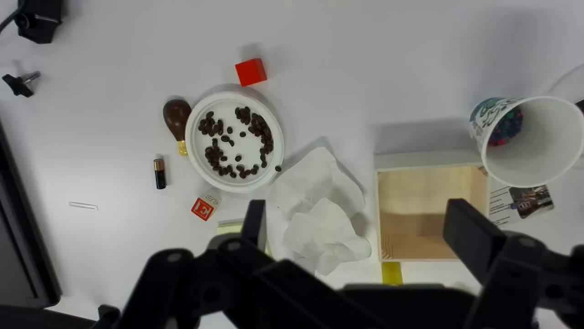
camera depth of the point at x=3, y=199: 58.2 cm
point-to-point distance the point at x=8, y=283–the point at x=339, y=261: 65.0 cm
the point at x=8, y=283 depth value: 65.6 cm
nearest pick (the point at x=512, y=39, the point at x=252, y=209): the point at x=252, y=209
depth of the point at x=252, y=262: 10.5 cm
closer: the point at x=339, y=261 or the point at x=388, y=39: the point at x=388, y=39
